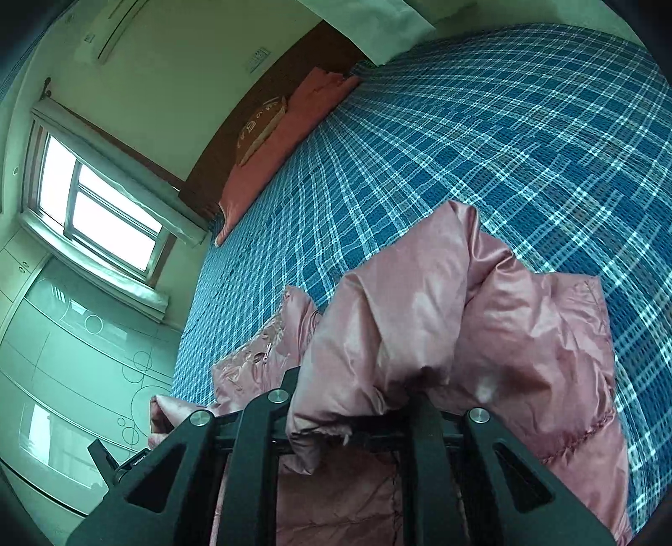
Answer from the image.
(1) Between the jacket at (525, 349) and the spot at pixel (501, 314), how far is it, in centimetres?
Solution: ~1.7 centimetres
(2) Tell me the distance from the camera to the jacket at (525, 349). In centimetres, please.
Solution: ~7.6 centimetres
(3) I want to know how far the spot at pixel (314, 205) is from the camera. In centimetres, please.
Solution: ~42.1 centimetres
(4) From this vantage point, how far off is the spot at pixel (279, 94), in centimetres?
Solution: ~107.6 centimetres
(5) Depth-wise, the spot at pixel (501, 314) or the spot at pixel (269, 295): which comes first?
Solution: the spot at pixel (501, 314)
